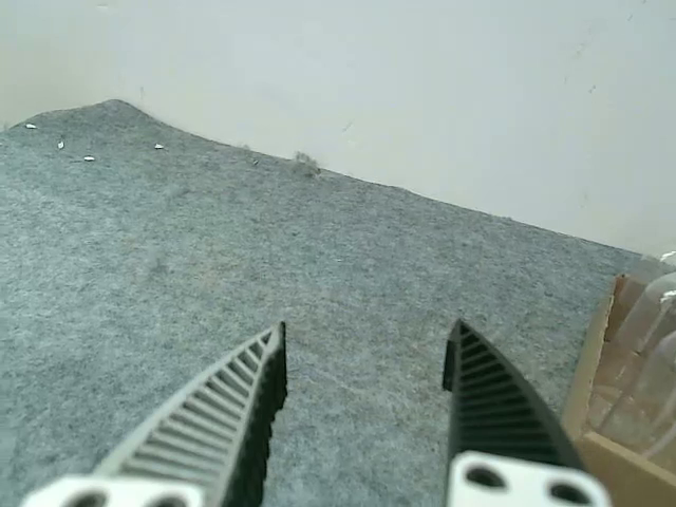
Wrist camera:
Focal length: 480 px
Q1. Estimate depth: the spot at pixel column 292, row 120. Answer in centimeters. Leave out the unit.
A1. 54.8

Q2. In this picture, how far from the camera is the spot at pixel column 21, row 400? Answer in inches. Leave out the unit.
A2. 10.1

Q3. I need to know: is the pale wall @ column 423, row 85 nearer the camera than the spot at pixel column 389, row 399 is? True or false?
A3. False.

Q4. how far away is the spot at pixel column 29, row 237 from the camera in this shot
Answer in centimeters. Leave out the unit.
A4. 36.0

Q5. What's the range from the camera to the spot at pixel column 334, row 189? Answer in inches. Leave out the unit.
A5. 19.1

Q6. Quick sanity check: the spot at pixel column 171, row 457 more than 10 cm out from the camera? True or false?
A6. False.

